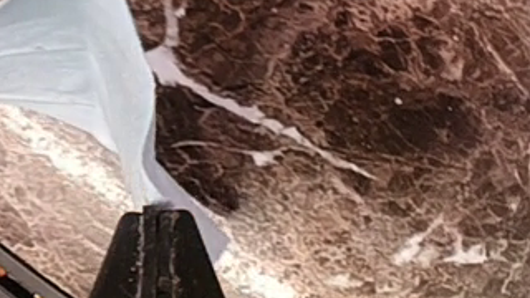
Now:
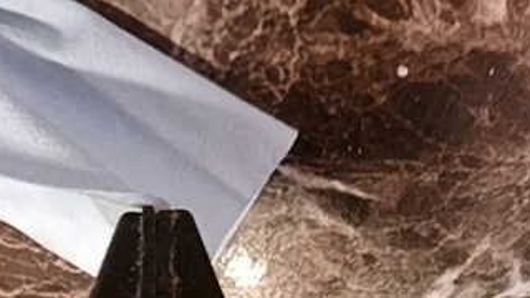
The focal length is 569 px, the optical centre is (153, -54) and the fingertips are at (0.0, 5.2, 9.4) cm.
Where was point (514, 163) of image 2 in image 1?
[460, 167]
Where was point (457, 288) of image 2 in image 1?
[421, 249]
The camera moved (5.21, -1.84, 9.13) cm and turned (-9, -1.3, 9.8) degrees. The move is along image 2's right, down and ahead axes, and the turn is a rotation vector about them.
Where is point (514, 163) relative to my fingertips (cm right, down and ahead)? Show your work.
Match in image 1: (460, 167)
Lens distortion: significant, but it mostly cancels in the depth
Corrected for the turn = (460, 167) rotated by (9, 1.3, -9.8) degrees = (489, 18)
Disparity in y = 18 − 163 = -145 px
Pixels from centre = 18 − (-54) = 72 px
Depth = (focal length × move down − pixels from centre × move ahead) ÷ disparity = (569 × (-1.84) − 72 × 9.13) ÷ (-145) = (-1046.96 − 657.36) ÷ (-145) = -1704.32 ÷ (-145) = 11.8 cm
Right of the camera ≈ 9.2 cm
Down from the camera ≈ 5.5 cm
Offset = (right, down, depth) − fingertips = (9.2, 5.5, 11.8) − (0.0, 5.2, 9.4) = (9.2, 0.3, 2.4) cm
Between the fingers? no
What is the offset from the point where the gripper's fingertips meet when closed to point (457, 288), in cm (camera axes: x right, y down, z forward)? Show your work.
Match in image 1: (421, 249)
Lens distortion: significant, but it mostly cancels in the depth
Corrected for the turn = (421, 249) rotated by (9, 1.3, -9.8) degrees = (458, 98)
Disparity in y = 98 − 288 = -190 px
Pixels from centre = 98 − (-54) = 152 px
Depth = (focal length × move down − pixels from centre × move ahead) ÷ disparity = (569 × (-1.84) − 152 × 9.13) ÷ (-190) = (-1046.96 − 1387.76) ÷ (-190) = -2434.72 ÷ (-190) = 12.8 cm
Right of the camera ≈ 8.8 cm
Down from the camera ≈ 9.9 cm
Offset = (right, down, depth) − fingertips = (8.8, 9.9, 12.8) − (0.0, 5.2, 9.4) = (8.8, 4.7, 3.4) cm
Between the fingers? no
